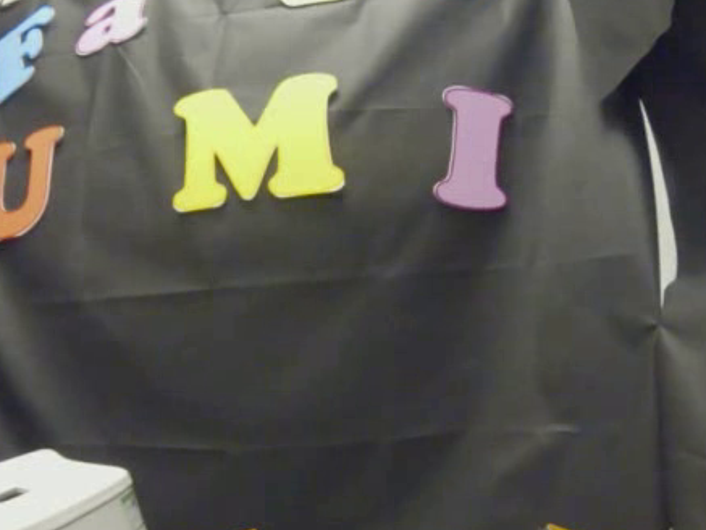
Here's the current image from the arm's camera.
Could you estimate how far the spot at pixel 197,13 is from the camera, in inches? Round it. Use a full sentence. The distance between the lens and the spot at pixel 197,13 is 47 inches.
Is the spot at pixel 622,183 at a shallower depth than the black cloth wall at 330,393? yep
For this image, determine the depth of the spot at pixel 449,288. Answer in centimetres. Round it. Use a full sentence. The range from the camera to the spot at pixel 449,288 is 110 centimetres.
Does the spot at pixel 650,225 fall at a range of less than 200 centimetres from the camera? yep
